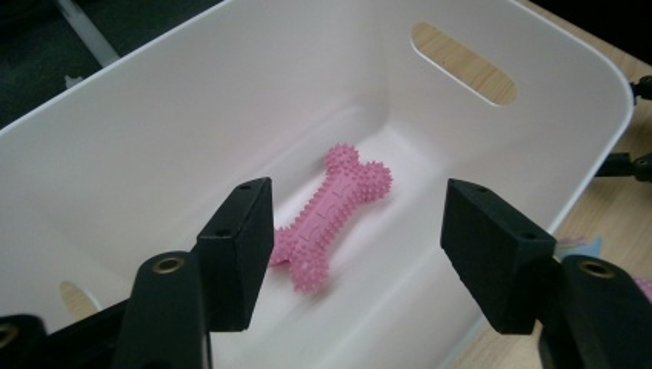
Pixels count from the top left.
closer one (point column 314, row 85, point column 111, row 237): point column 111, row 237
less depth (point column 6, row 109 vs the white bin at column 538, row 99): the white bin at column 538, row 99
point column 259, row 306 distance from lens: 24.8 centimeters
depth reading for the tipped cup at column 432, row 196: tipped cup not visible
